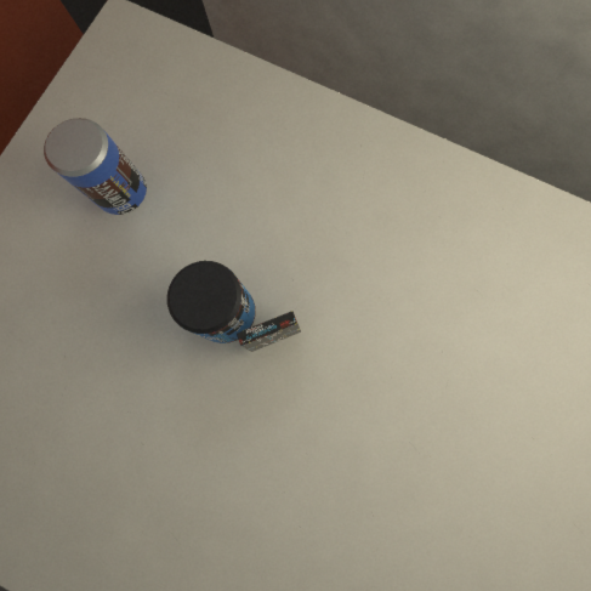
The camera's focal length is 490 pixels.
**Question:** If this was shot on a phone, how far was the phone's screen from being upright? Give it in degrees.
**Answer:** 79°.

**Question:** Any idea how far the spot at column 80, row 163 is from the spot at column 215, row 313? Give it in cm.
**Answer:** 20.9 cm.

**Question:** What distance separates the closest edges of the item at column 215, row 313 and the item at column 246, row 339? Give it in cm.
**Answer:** 0.7 cm.

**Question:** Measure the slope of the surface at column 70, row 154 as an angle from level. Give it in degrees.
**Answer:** 0°.

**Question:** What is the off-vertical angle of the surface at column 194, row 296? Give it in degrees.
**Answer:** 90°.

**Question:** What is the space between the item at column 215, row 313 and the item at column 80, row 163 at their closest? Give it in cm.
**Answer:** 13.8 cm.

